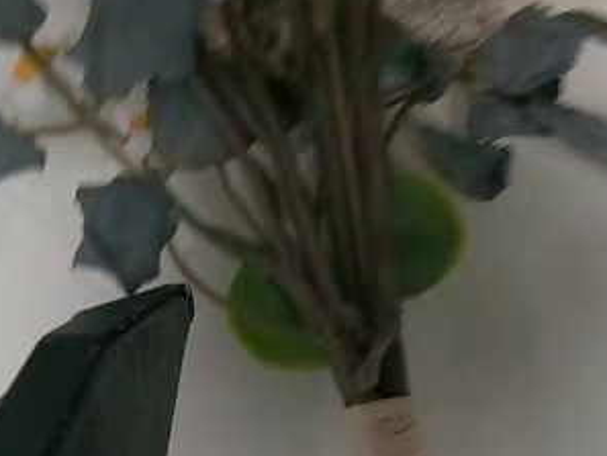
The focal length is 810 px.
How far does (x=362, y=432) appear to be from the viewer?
0.144 metres

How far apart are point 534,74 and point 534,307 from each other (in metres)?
0.047

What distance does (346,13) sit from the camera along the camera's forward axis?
0.143 metres

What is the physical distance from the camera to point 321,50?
0.466 ft

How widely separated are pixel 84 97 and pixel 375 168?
7.0 cm

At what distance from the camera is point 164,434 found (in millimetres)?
95

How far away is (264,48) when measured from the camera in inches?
5.59

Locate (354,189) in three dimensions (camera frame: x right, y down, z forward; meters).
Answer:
(0.009, -0.007, 0.144)

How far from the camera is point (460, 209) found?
17.1 cm

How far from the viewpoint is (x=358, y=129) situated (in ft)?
0.470

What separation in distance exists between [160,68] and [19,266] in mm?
65

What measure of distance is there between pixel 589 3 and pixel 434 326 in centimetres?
8.3

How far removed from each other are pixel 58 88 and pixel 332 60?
6.5 centimetres

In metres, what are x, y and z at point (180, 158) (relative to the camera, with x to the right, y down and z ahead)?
(-0.021, -0.012, 0.147)

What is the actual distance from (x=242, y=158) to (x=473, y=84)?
0.050m

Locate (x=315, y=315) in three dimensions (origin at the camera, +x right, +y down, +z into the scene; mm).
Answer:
(3, 16, 147)

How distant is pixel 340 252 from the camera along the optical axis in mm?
144

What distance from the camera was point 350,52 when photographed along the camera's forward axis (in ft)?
0.471
